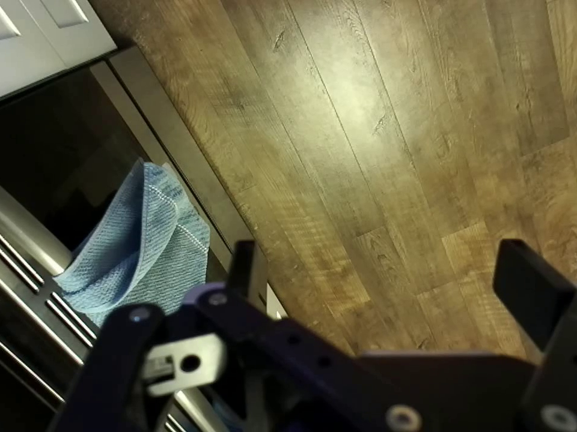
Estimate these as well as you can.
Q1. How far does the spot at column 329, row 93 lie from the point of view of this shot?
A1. 49.2 inches

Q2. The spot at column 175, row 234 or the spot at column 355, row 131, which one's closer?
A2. the spot at column 175, row 234

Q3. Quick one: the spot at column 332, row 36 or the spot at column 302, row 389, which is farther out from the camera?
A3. the spot at column 332, row 36

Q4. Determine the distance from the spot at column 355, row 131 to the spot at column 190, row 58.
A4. 19.9 inches

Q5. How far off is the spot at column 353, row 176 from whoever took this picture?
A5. 53.9 inches

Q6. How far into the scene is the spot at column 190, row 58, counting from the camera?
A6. 47.0 inches

